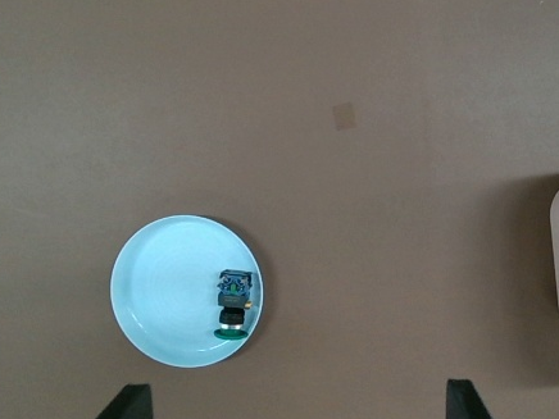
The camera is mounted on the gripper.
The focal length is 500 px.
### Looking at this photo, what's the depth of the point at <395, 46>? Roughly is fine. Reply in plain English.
The depth of the point at <395, 46> is 569mm.

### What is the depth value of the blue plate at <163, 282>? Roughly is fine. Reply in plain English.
The blue plate at <163, 282> has a depth from the camera of 631mm.

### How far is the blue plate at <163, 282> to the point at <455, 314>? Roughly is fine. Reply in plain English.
Measured in 3D, the distance from the blue plate at <163, 282> to the point at <455, 314> is 359mm.

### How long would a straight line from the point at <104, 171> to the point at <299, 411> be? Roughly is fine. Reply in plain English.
The direct distance between the point at <104, 171> and the point at <299, 411> works out to 382mm.

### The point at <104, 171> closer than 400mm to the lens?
no

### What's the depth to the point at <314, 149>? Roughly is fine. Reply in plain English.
The point at <314, 149> appears at a camera distance of 593mm.

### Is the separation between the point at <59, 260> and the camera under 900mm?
yes

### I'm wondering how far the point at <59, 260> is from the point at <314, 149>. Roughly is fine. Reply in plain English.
A string stretched from the point at <314, 149> to the point at <59, 260> would measure 348mm.

